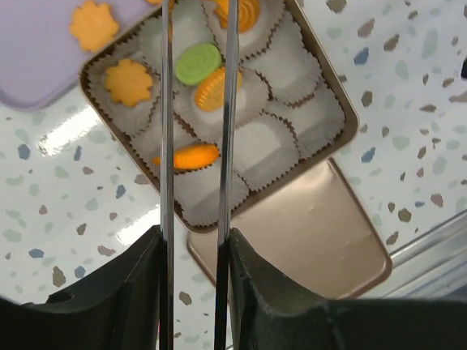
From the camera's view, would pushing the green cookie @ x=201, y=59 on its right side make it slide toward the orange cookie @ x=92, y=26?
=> yes
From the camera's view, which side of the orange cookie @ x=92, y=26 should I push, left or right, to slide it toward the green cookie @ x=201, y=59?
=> left
